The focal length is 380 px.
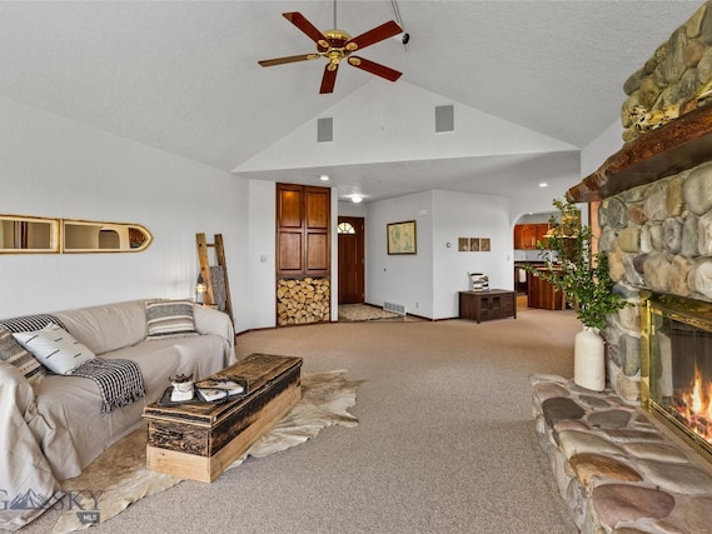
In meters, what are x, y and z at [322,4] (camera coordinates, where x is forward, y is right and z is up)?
(3.37, -0.30, 2.34)

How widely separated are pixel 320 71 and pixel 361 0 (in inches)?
39.6

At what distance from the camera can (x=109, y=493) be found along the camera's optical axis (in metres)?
1.96

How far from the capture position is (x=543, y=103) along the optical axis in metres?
3.79

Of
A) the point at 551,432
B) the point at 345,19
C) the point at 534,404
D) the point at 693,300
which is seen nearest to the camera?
the point at 693,300

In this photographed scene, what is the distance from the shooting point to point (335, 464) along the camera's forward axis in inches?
88.0

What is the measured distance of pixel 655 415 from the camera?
1.99 metres

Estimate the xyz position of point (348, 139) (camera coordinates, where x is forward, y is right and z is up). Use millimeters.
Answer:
(5050, -99, 1702)

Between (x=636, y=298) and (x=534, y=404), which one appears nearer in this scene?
(x=636, y=298)

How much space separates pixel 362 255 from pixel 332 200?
250 centimetres

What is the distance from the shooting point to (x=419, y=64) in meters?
4.17

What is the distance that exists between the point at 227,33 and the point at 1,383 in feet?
9.78

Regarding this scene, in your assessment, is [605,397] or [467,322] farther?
[467,322]

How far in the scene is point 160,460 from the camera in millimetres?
2124

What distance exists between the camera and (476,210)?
735 centimetres

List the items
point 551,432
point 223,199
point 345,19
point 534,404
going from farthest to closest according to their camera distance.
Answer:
point 223,199 → point 345,19 → point 534,404 → point 551,432

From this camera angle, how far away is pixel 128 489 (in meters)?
1.98

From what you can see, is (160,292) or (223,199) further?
(223,199)

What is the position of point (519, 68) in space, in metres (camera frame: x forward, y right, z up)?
(3.42, 1.48, 1.79)

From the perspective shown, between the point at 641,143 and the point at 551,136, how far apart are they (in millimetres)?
3302

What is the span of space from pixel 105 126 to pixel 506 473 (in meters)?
4.32

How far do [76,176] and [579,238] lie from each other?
4138mm

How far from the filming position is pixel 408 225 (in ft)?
24.5
